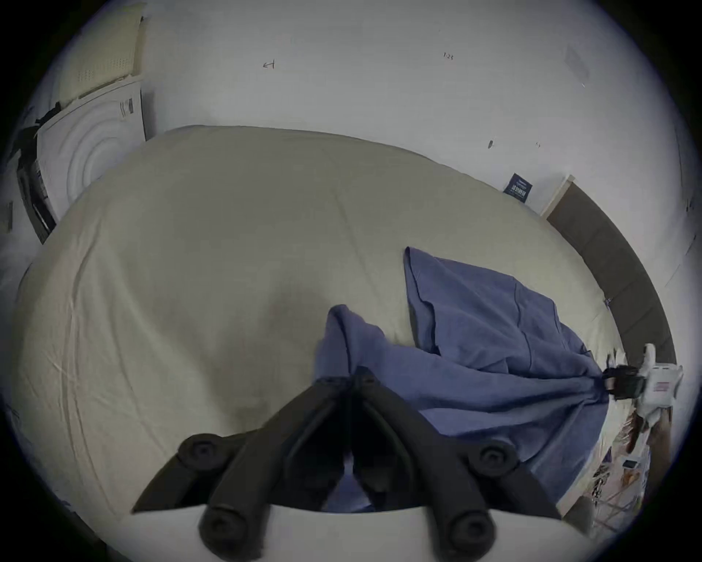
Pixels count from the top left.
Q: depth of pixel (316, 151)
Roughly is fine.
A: 505mm
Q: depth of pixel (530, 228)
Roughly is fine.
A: 566mm
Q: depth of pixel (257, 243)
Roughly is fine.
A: 242mm
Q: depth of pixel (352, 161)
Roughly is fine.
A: 489mm
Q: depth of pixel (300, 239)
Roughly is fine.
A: 264mm
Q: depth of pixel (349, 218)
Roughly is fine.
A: 314mm
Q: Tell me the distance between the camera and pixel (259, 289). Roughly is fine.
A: 204mm
